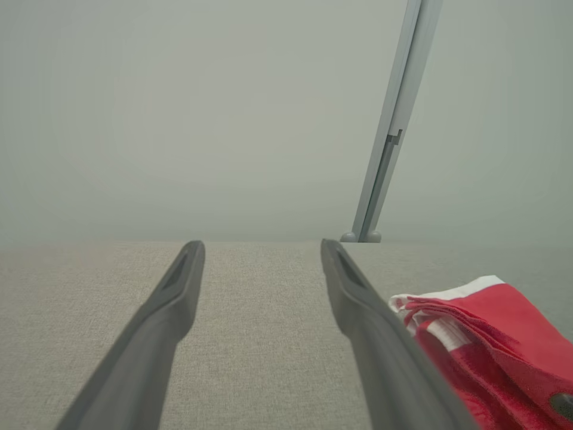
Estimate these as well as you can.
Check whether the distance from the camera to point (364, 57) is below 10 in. no
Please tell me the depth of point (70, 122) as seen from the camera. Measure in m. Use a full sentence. The range from the camera to point (70, 122) is 0.539 m.
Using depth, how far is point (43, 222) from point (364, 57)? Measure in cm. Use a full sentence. Measured in 3D, the distance from point (43, 222) to point (364, 57) is 77.4 cm.
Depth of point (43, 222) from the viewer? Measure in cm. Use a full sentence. Measured from the camera, point (43, 222) is 60.3 cm away.
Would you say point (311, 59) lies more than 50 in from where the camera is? no
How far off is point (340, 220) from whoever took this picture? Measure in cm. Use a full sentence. Point (340, 220) lies at roughly 75.9 cm from the camera.
